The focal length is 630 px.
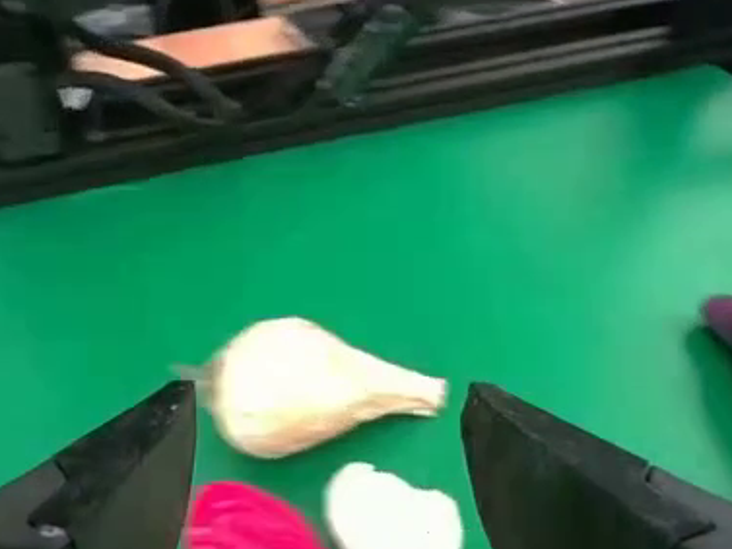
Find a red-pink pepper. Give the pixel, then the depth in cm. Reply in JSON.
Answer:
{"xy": [257, 536], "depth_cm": 15.2}

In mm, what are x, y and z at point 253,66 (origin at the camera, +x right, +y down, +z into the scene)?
(-63, -115, 345)

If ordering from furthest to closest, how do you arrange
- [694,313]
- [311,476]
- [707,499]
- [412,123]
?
[412,123], [694,313], [311,476], [707,499]

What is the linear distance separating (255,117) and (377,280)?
4.54 inches

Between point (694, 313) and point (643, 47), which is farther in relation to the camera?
point (643, 47)

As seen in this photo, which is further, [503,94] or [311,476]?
[503,94]

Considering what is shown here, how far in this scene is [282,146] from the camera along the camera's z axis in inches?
12.48

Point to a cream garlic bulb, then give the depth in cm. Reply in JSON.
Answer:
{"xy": [313, 388], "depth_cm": 17.3}

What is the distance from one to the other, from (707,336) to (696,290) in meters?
0.02

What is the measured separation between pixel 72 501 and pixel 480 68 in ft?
1.09

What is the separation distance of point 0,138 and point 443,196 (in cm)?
20.1

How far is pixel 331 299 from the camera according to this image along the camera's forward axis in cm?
24.1

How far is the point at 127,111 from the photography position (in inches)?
11.87

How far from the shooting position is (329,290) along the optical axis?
0.24m

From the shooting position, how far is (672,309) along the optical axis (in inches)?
9.46

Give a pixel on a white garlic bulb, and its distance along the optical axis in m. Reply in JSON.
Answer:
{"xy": [393, 536], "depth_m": 0.153}

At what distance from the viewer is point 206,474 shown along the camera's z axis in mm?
184

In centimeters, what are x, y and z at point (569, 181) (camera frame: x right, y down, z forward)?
(9.0, -4.2, 30.0)

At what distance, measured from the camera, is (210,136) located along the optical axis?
11.91 inches

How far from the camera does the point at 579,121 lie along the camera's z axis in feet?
1.11
